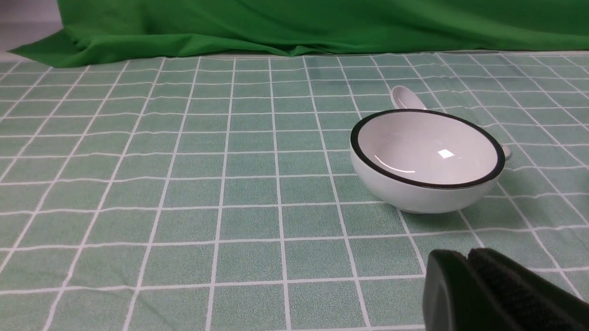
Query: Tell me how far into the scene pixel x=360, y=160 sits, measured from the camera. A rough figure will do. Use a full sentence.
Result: Looking through the camera, pixel x=360, y=160 is about 0.31 m away.
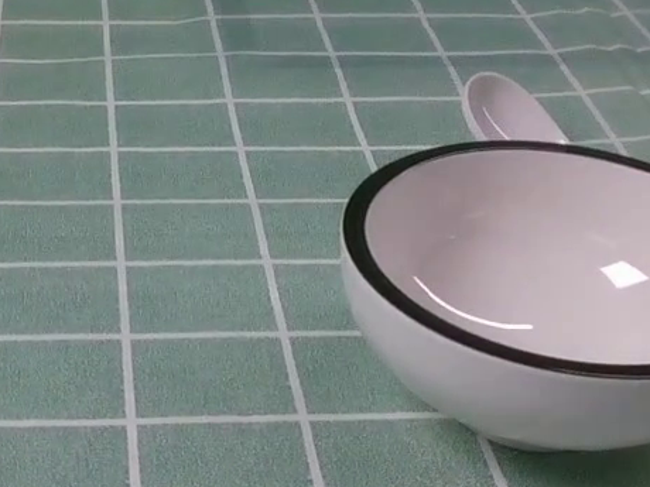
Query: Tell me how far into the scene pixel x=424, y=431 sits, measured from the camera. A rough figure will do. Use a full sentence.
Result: Looking through the camera, pixel x=424, y=431 is about 0.35 m away.
